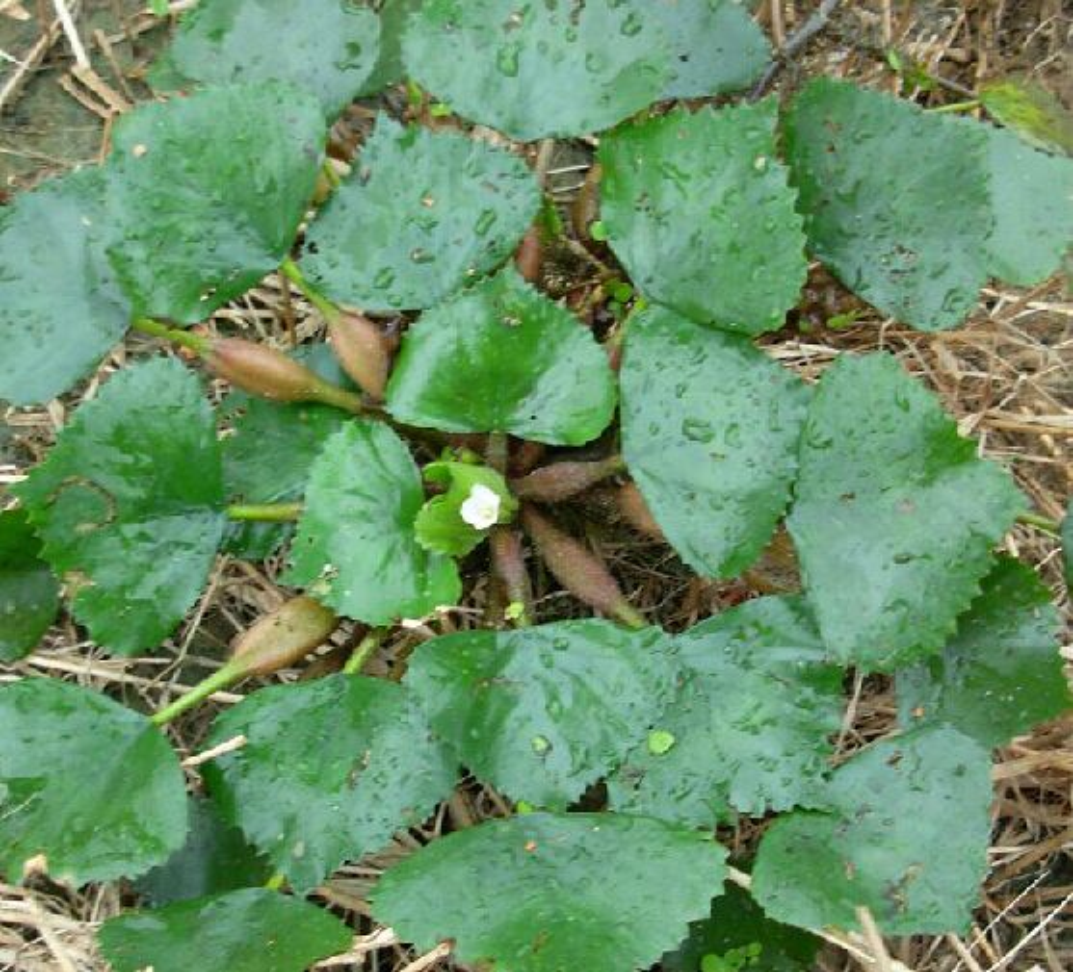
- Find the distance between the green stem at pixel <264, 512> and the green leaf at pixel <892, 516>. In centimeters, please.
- about 13.3 centimeters
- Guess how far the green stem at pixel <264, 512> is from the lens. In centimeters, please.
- about 42.9 centimeters
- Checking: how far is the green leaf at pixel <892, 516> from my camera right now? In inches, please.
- about 15.8 inches
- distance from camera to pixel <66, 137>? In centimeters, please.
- about 49.9 centimeters
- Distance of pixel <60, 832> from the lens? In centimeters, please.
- about 39.9 centimeters
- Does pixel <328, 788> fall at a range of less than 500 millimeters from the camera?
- yep
